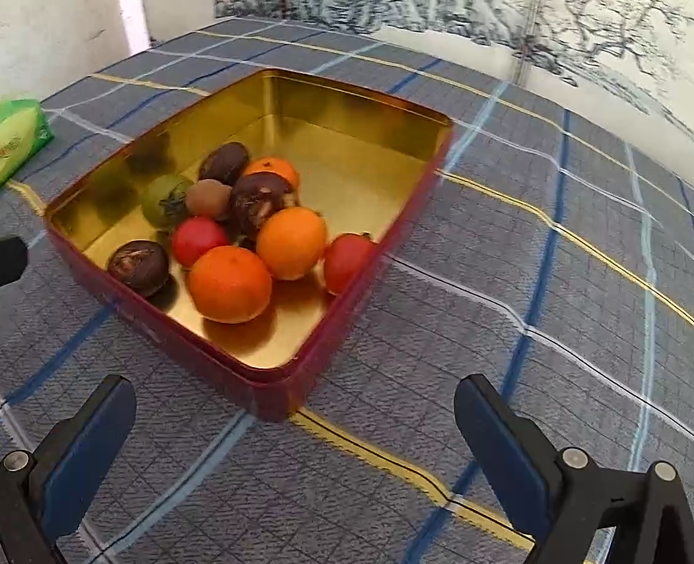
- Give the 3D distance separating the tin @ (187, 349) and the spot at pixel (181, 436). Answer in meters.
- They're about 0.045 m apart.
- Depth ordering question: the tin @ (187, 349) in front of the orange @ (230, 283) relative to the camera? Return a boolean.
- True
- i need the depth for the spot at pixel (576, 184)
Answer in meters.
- About 0.315 m.
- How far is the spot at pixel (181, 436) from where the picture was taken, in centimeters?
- 15.1 cm.
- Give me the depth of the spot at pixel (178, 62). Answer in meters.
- The camera is 0.434 m from the spot at pixel (178, 62).
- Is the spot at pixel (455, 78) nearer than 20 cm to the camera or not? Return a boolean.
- False
